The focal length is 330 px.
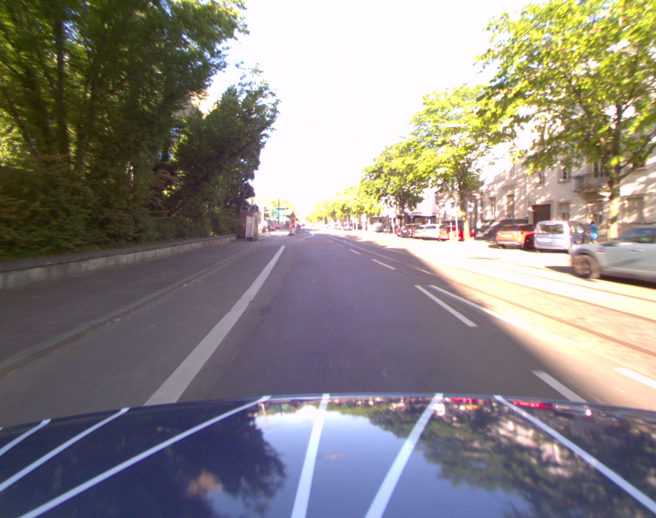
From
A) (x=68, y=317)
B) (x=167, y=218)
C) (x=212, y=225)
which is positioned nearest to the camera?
(x=68, y=317)

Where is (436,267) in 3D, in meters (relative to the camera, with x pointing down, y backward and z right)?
(0.26, -12.64, 4.04)

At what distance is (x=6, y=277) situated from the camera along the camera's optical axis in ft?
21.8

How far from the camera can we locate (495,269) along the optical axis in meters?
12.4

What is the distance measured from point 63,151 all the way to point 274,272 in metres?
7.14

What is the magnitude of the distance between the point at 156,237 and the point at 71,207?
5398mm

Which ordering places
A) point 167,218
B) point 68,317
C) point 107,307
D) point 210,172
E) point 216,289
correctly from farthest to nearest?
point 167,218
point 210,172
point 216,289
point 107,307
point 68,317

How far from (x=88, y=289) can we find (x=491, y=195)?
1324 inches

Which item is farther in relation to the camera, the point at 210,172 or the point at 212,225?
the point at 212,225

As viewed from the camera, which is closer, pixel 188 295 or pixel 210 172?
pixel 188 295

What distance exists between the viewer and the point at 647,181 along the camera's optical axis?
18002mm

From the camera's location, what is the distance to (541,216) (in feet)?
86.8

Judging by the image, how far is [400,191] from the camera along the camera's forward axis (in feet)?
130

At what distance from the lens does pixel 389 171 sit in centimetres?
3821

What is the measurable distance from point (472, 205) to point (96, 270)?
35.2m

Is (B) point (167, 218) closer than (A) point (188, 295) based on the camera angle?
No

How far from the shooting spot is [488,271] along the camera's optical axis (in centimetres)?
1169

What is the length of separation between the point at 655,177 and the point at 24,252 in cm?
2674

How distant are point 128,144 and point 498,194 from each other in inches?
1236

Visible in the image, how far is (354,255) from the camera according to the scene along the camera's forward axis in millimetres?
17194

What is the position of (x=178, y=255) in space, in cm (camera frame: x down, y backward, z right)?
(-19, -1466, -655)

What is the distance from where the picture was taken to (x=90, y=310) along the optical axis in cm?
632

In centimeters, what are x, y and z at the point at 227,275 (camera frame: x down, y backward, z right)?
(49, -1106, -331)
